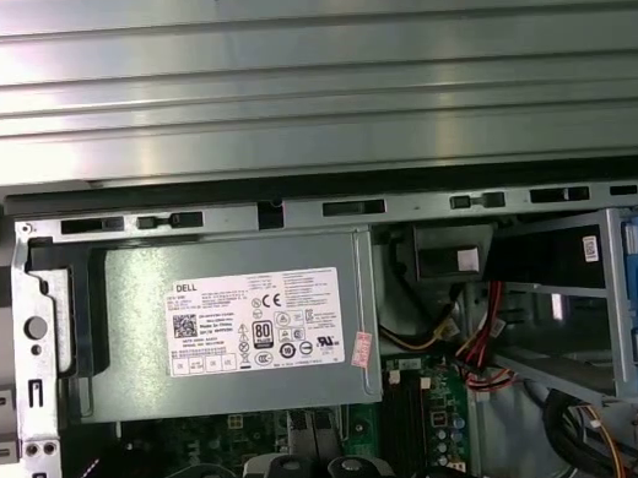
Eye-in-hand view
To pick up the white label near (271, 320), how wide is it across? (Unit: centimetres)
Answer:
4
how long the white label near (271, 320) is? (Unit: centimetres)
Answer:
8
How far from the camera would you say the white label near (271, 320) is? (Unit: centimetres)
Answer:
22
